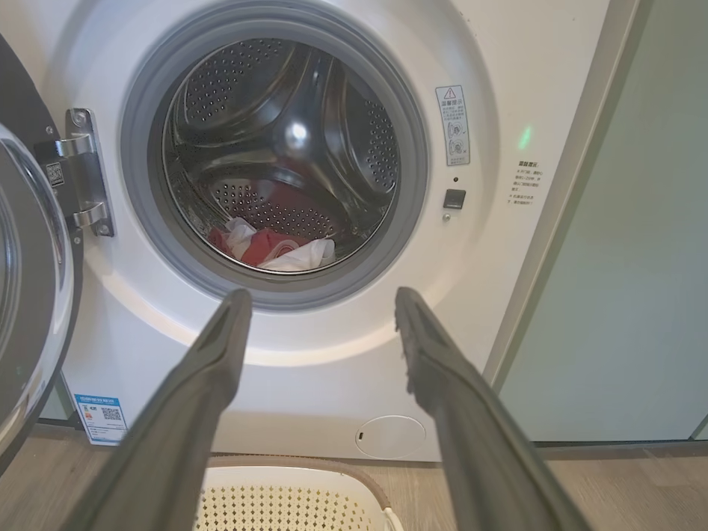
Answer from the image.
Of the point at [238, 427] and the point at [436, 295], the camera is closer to the point at [436, 295].
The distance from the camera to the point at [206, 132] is 26.2 in.
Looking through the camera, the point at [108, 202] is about 15.5 in away.
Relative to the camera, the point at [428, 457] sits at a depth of 25.1 in.
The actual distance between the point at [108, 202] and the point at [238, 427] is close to 15.2 in.
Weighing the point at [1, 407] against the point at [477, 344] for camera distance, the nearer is the point at [1, 407].
